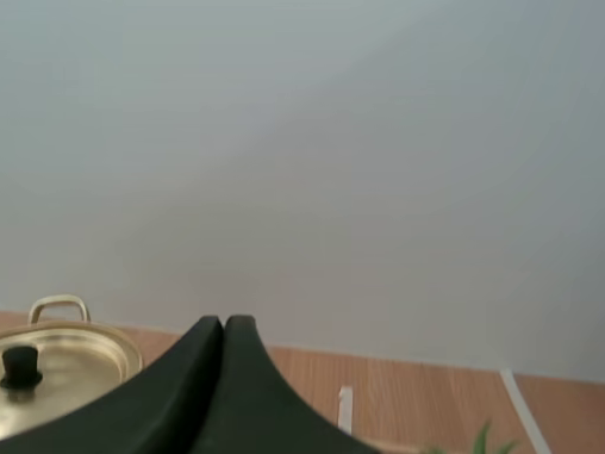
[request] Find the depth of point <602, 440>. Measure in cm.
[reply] 41.4 cm
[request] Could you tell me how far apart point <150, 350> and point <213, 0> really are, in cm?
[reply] 36.7 cm
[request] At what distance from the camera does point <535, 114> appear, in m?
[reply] 0.418 m
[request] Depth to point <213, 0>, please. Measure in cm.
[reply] 41.7 cm
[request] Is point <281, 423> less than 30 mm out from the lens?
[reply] No
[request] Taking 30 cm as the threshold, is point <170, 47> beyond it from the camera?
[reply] Yes
